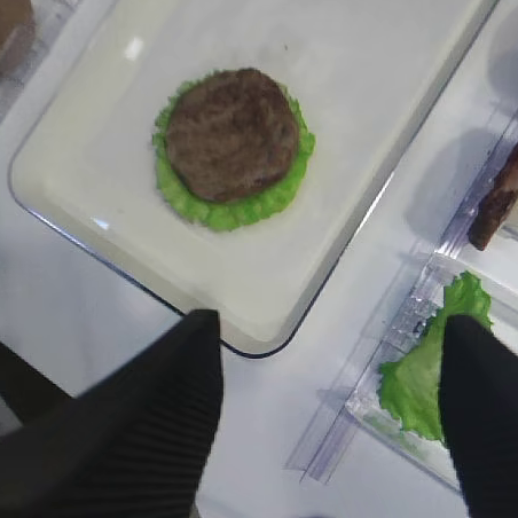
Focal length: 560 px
With the gripper as reference, the dark grainy patty at [233, 136] sits to the left.
From the lens, the dark grainy patty at [233, 136] is about 0.377 m away.
